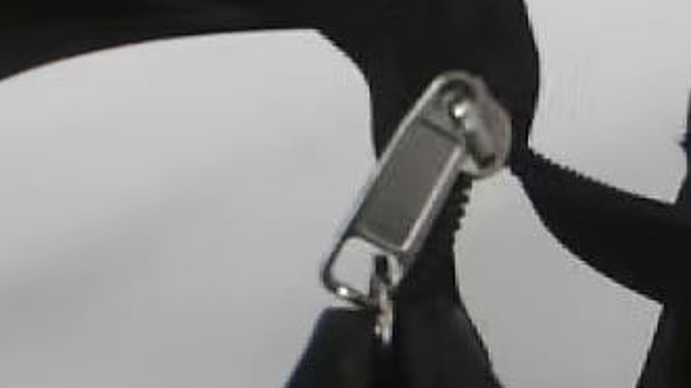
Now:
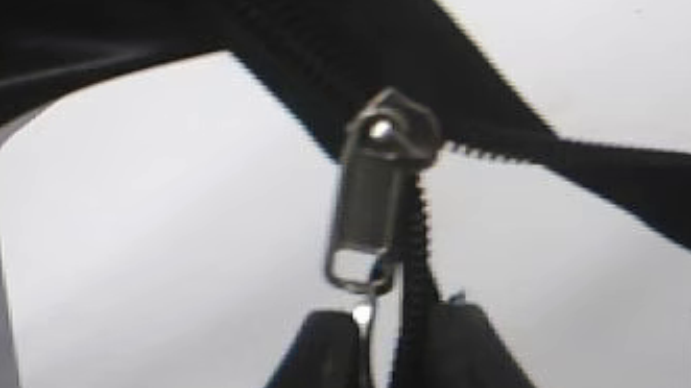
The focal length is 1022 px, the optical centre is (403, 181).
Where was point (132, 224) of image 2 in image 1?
out of view
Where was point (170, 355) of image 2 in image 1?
out of view
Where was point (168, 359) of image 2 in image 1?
out of view
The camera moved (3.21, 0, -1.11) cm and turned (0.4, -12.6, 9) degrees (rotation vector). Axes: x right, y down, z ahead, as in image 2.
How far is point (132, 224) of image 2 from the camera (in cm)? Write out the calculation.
In image 1: out of view, so can't triangulate
Estimated depth ≈ 56.4 cm
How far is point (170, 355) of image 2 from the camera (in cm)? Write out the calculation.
In image 1: out of view, so can't triangulate
Estimated depth ≈ 48.9 cm
